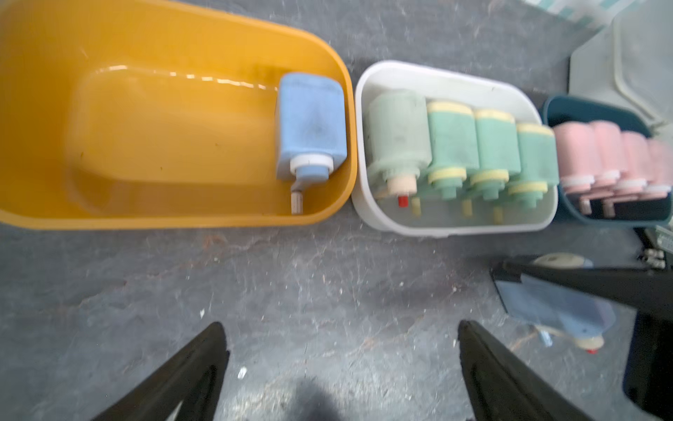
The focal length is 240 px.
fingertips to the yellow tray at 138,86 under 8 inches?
No

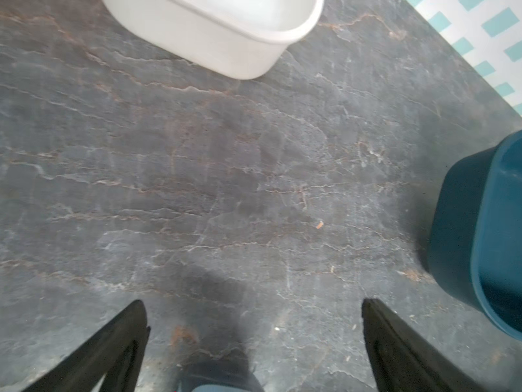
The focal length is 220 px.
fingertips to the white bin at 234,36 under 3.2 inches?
No

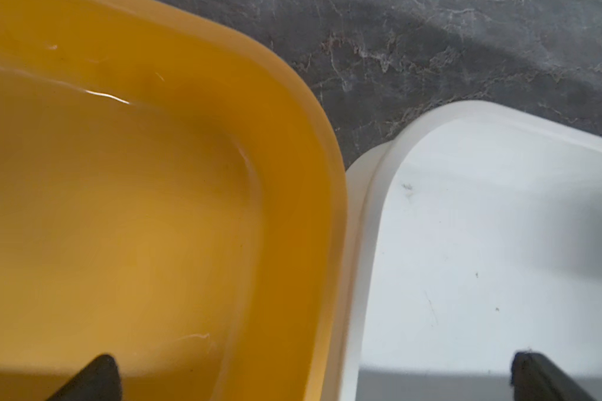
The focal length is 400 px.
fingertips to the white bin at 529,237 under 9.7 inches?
Yes

